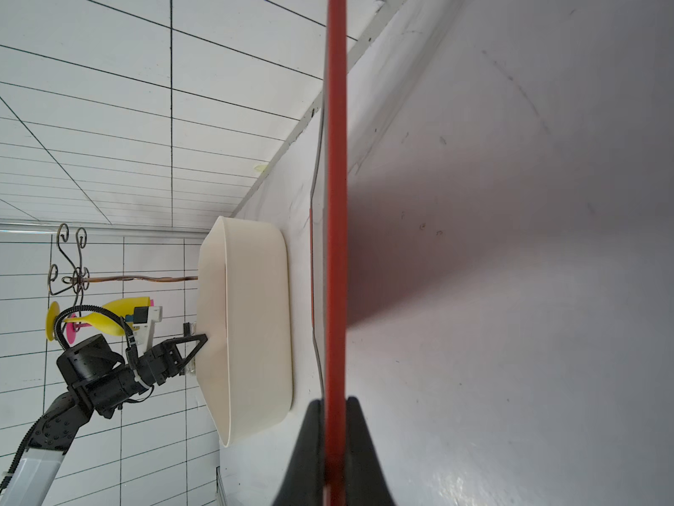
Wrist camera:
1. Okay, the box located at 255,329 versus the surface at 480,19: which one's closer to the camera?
The surface at 480,19.
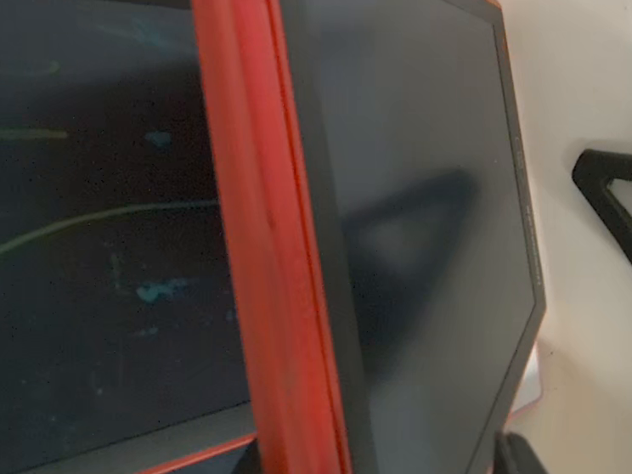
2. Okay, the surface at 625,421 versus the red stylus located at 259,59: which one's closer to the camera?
The red stylus located at 259,59.
